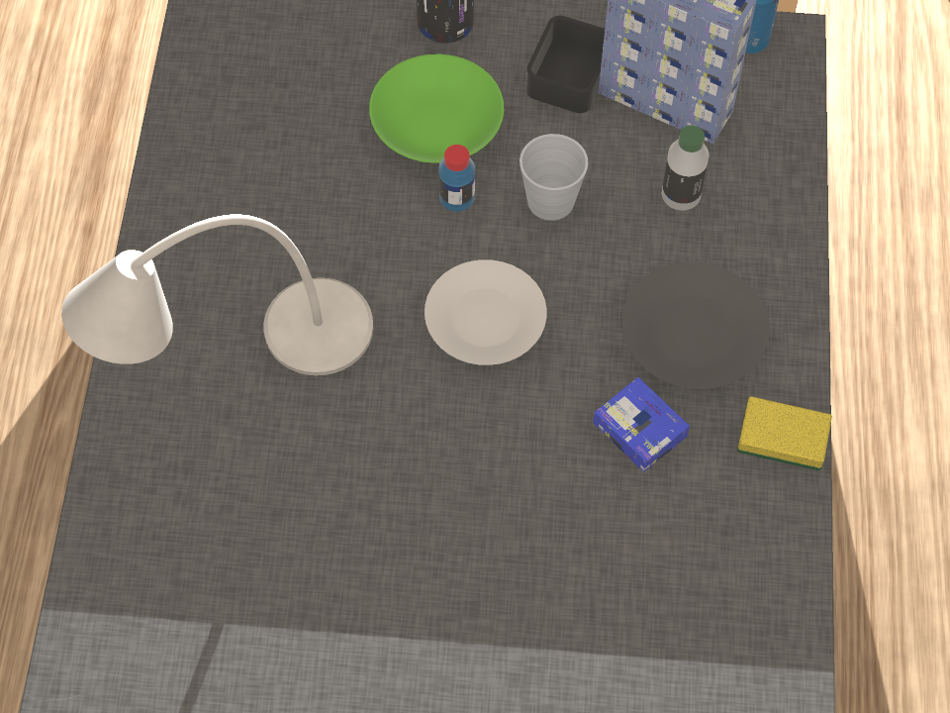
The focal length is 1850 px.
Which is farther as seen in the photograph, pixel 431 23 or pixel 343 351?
pixel 431 23

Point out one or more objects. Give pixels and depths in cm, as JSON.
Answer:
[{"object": "bowl", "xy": [435, 107], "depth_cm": 235.0}, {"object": "cup", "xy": [552, 174], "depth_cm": 228.5}]

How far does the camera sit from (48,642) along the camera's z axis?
200.2 cm

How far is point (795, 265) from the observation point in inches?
88.29

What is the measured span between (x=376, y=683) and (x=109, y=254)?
1.241 metres

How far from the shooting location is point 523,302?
2.204m

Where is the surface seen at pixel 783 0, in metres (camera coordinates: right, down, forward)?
(0.469, -0.541, 2.816)

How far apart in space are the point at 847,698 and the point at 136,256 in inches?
50.90

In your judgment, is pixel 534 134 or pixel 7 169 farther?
pixel 7 169

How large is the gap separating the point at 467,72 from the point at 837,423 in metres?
0.891

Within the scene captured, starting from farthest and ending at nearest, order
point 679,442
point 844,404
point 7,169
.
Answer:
point 7,169
point 844,404
point 679,442

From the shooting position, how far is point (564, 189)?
2196mm

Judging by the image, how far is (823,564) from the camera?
205.2cm

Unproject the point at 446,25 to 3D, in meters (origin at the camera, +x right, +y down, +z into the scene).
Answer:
(-0.036, -0.423, 2.367)

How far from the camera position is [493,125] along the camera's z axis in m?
2.314

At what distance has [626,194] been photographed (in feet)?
7.519

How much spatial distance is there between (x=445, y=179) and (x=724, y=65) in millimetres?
358

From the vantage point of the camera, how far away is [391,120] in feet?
7.653
